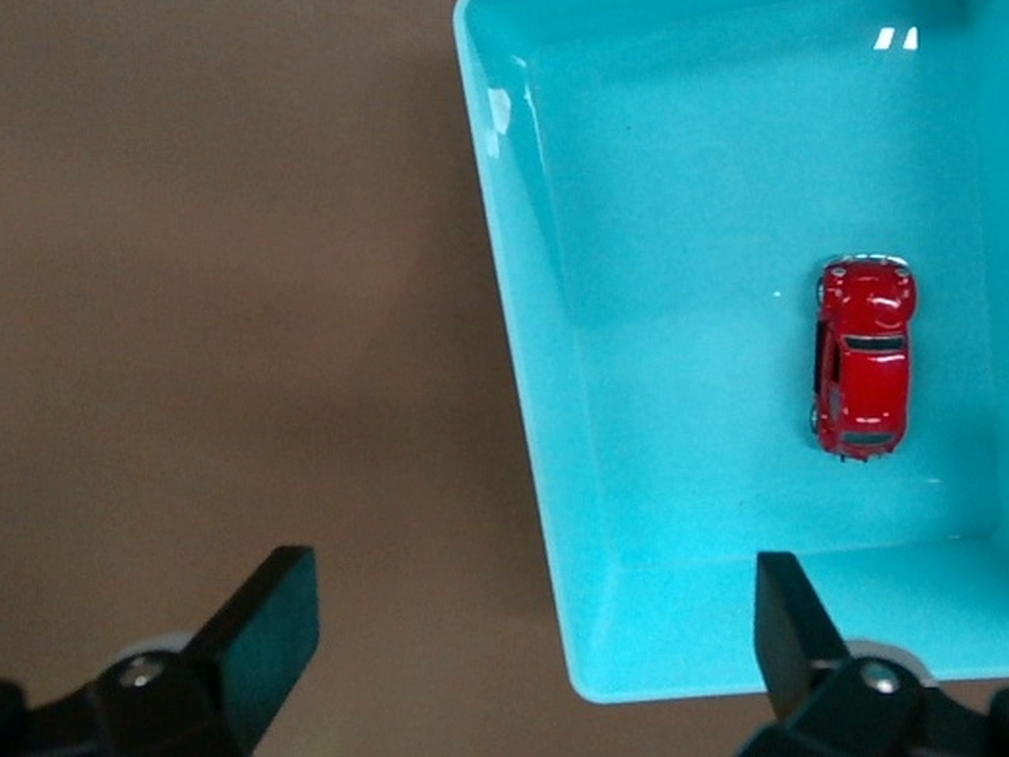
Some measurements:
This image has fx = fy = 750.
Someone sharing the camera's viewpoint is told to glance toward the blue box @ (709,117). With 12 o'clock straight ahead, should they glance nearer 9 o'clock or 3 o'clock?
3 o'clock

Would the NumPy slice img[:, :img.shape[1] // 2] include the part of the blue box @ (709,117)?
No

